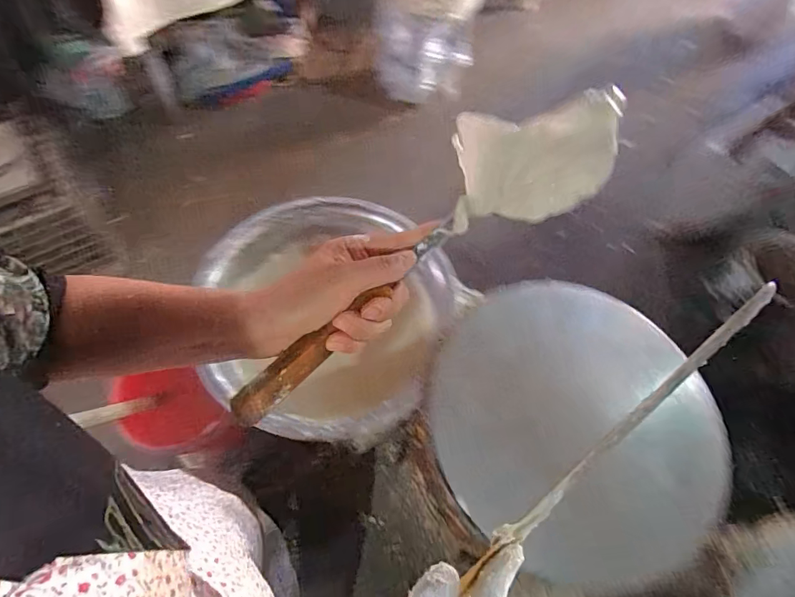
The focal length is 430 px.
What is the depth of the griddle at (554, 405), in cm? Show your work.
Edges: (576, 283), (576, 588)
Real size ≈ 40.8 cm
Size in the image = 588 - 283 = 305 px
Depth = focal length · real size / size in the image = 430 · 40.8 / 305 = 57.5 cm
